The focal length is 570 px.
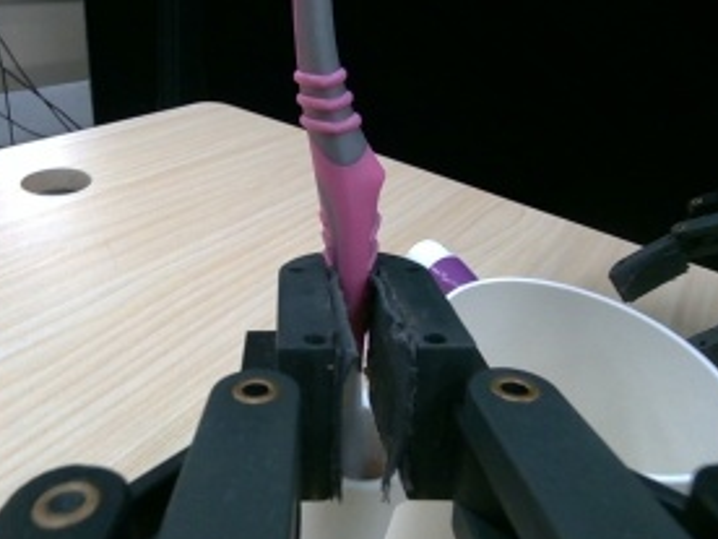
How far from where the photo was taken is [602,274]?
40.8 centimetres

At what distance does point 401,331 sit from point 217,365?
200 mm

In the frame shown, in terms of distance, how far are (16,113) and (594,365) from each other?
1.982 meters

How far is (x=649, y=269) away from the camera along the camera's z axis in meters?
0.331

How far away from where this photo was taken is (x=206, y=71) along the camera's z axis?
1.239m

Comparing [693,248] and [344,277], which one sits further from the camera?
[693,248]

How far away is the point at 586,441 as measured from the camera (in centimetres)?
6.3

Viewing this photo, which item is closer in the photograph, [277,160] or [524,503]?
[524,503]

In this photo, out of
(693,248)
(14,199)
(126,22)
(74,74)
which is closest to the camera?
(693,248)

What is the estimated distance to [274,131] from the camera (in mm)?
566

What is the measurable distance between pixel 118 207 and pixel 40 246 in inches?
2.72

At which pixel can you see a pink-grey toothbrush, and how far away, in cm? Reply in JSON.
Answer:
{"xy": [344, 193], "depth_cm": 9.2}

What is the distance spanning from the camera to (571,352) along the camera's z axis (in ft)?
0.614

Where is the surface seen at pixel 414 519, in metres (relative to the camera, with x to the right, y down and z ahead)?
(0.015, 0.071, 0.163)

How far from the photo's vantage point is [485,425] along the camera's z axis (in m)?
0.067

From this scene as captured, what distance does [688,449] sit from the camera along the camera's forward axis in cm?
15.9

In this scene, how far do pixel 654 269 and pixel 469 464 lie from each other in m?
0.298

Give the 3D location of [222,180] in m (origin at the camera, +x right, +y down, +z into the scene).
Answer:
(-0.111, -0.071, 0.447)
